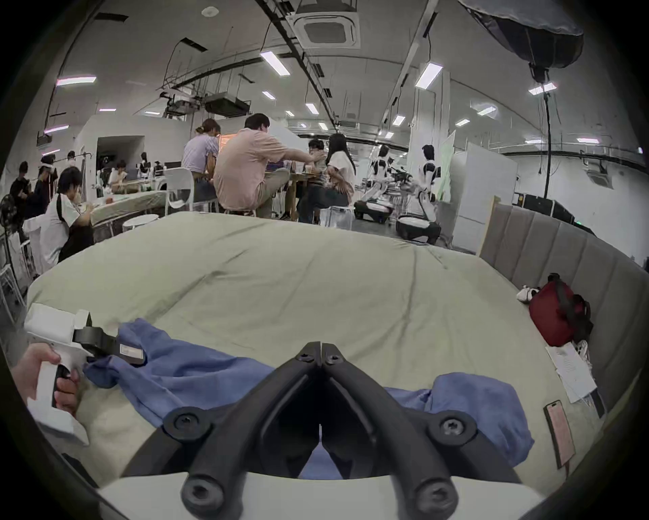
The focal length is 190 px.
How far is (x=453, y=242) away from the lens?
8.687 feet

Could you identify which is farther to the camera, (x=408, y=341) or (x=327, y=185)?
(x=327, y=185)

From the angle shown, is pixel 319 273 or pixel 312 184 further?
pixel 312 184

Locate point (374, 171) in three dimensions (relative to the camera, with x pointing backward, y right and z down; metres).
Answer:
(-3.364, 0.954, -1.700)

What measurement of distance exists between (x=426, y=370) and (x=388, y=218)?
3840mm

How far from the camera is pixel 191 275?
0.41m

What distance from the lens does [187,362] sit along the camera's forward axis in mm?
210

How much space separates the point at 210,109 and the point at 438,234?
24.623 ft

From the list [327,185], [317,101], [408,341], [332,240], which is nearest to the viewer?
[408,341]

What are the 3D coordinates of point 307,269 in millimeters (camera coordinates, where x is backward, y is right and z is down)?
(-535, -49, 25)

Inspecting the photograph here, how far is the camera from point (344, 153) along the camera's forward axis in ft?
5.77

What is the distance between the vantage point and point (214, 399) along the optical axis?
174 mm

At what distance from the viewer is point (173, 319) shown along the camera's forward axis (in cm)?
27.7

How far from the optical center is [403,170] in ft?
7.88

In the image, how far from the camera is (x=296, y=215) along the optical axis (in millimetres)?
2117

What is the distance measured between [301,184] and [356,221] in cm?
170.4

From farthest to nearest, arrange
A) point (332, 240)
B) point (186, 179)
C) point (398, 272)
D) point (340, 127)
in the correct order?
point (340, 127)
point (186, 179)
point (332, 240)
point (398, 272)

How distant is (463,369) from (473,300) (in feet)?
1.01

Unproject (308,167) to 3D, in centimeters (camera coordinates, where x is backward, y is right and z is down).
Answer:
(-226.1, -20.5, -117.4)

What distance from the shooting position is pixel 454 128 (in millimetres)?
5037

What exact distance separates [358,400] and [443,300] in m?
0.51

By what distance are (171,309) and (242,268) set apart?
0.22m

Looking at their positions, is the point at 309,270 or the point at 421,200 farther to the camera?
the point at 421,200
